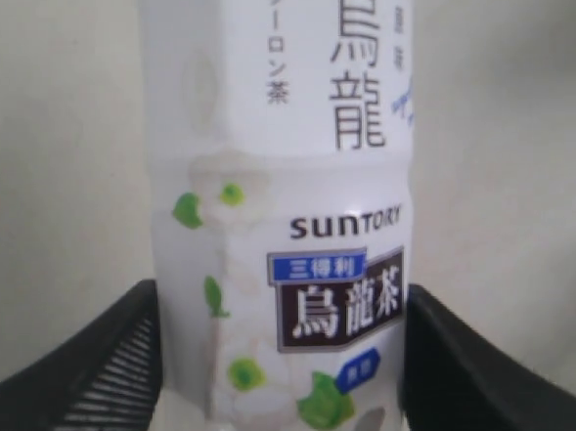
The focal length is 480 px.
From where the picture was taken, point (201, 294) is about 4 inches away.
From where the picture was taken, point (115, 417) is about 3 inches away.
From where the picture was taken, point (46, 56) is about 8 inches away.
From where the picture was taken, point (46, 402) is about 3 inches away.
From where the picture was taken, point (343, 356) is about 4 inches away.
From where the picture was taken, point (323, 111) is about 4 inches away.
